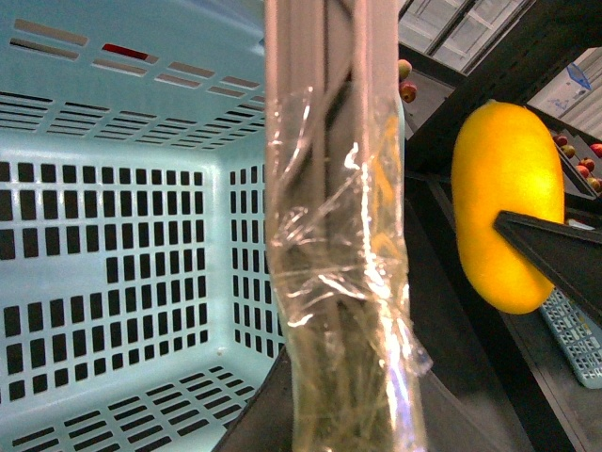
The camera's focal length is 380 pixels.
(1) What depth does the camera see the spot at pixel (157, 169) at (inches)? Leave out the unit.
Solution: 13.1
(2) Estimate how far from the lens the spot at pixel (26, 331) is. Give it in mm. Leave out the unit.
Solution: 273
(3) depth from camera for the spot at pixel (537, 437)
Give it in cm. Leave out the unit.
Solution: 72.8
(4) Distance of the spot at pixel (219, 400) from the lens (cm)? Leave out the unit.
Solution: 29.8
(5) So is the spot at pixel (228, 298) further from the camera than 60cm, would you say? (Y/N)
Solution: N.
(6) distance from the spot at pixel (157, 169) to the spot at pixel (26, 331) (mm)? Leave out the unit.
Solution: 160
